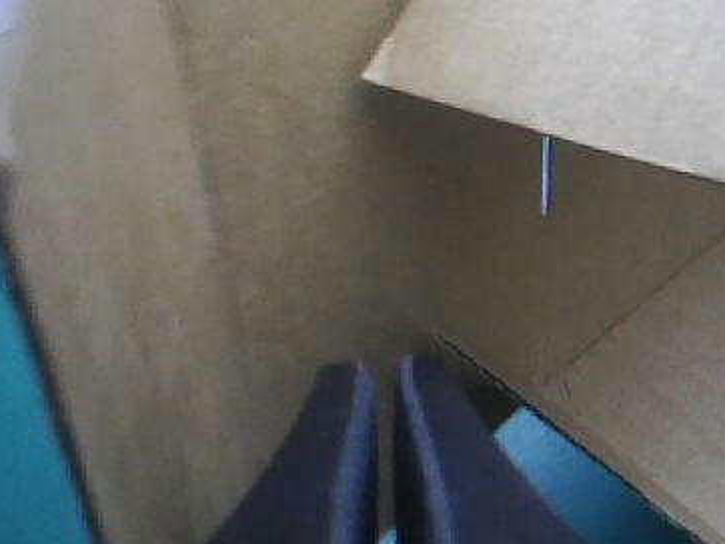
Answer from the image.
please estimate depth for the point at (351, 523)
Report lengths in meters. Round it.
~0.09 m
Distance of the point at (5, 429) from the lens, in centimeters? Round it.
~39 cm
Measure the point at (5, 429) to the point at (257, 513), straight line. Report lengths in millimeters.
~333 mm
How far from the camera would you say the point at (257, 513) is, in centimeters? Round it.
~9 cm
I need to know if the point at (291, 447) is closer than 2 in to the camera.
nope
